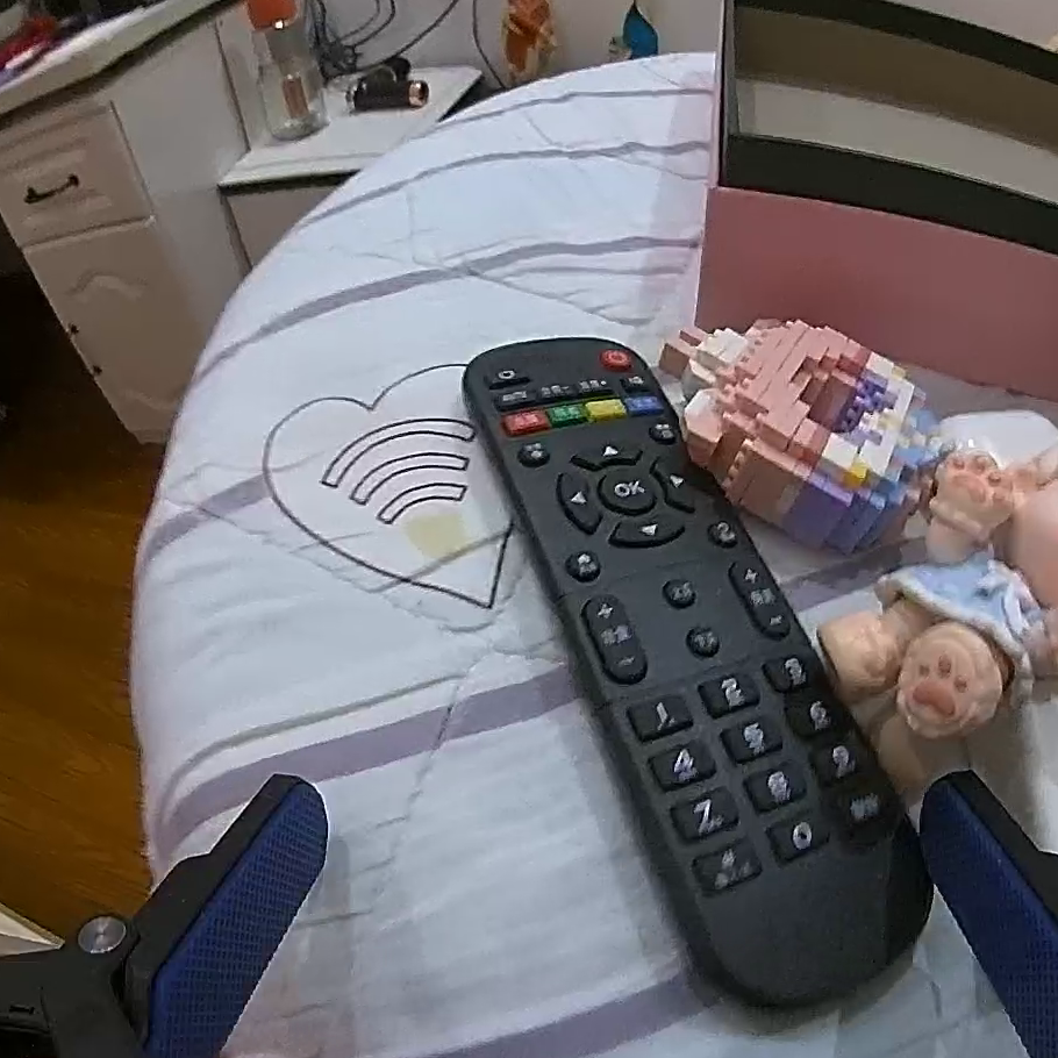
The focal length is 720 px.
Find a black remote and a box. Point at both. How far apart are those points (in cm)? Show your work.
Black remote: pixel (785, 856), depth ≈ 10.1 cm
Box: pixel (992, 211), depth ≈ 13.7 cm
Gap across the image ≈ 14.3 cm
Depth gap = 13.7 − 10.1 = 3.6 cm
Total distance = √(gap across the image² + depth gap²) = √(14.3² + 3.6²) = 14.7 cm
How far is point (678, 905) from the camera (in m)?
0.100
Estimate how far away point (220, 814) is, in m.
0.116
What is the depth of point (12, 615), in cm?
91.6
